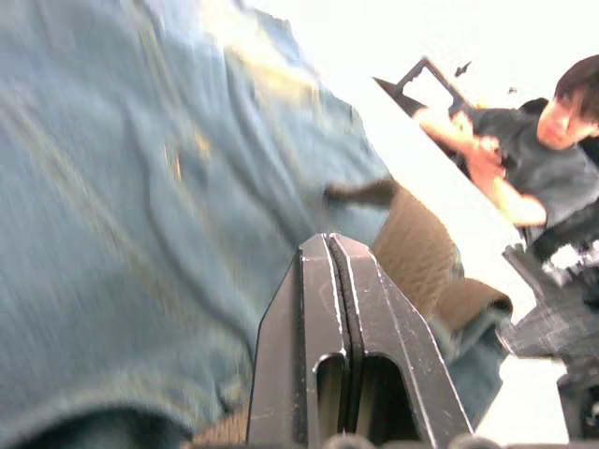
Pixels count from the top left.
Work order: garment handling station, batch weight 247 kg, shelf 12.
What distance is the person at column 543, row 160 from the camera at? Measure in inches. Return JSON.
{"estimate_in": 41.5}

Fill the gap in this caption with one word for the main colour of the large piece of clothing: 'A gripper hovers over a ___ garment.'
Blue

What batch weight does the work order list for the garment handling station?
The work order lists a batch weight of 247 kg.

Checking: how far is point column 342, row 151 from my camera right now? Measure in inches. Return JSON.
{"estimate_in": 13.1}

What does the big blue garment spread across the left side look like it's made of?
It looks like it's made of denim.

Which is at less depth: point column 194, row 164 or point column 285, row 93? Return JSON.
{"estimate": "point column 194, row 164"}

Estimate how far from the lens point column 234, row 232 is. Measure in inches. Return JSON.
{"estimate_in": 7.4}

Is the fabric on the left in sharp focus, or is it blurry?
The fabric on the left is blurry.

